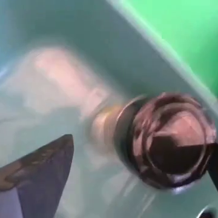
gripper-frame in-plane end effector move to the dark-topped jar at pixel (167, 139) ... Right by 1.0 cm / up by 1.3 cm
